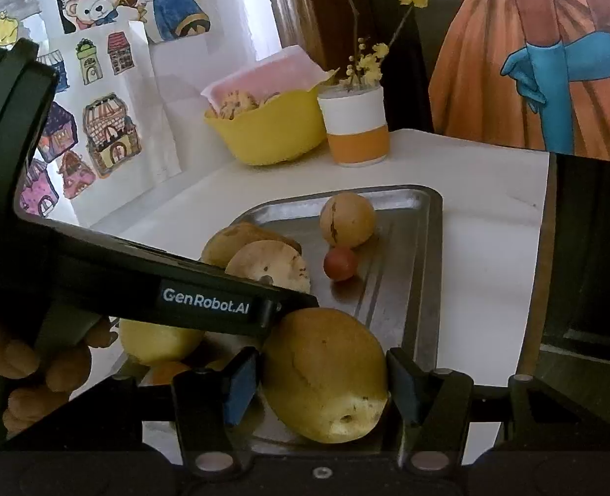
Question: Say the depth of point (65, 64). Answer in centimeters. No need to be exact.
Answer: It's roughly 35 cm from the lens.

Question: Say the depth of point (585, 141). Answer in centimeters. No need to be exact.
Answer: It's roughly 53 cm from the lens.

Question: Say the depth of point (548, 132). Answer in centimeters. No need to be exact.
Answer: It's roughly 57 cm from the lens.

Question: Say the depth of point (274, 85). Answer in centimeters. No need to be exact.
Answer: It's roughly 48 cm from the lens.

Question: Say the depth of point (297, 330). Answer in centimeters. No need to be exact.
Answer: It's roughly 13 cm from the lens.

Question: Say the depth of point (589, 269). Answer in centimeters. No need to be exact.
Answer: It's roughly 65 cm from the lens.

